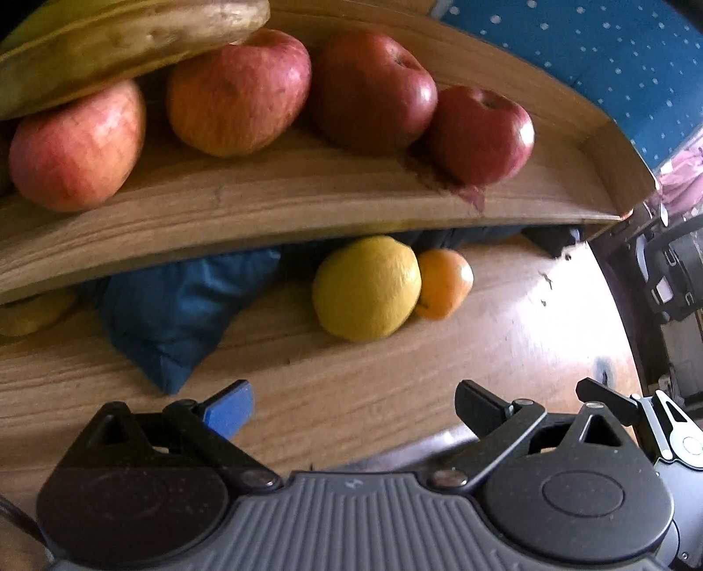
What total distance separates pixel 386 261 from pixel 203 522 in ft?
0.458

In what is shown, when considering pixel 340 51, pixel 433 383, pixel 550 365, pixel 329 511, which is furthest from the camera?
pixel 550 365

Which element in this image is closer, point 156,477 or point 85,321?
point 156,477

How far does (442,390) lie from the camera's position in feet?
0.668

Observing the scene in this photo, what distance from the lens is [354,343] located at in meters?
0.196

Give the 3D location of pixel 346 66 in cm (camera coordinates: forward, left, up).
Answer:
(11.8, 0.4, 10.6)

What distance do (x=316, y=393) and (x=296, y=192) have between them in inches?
4.25

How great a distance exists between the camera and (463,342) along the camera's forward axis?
22.3 cm

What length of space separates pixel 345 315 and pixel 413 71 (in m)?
0.127

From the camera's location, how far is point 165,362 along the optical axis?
0.145 metres

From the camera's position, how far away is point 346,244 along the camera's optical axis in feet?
0.545

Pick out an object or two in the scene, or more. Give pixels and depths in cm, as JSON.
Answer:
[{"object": "orange-yellow fruit", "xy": [444, 283], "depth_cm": 18.5}, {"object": "yellow lemon", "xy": [367, 288], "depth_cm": 16.0}, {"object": "apples", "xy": [371, 88], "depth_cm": 12.2}, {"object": "shelf", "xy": [263, 206], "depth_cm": 13.4}]

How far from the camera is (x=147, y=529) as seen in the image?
0.127 feet

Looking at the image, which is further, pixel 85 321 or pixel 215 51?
pixel 85 321

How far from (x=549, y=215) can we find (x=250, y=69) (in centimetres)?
22.6

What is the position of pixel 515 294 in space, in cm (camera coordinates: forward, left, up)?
(25.9, -14.0, 0.8)

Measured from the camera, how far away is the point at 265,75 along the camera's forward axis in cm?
9.6

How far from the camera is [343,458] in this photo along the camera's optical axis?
6.65 inches
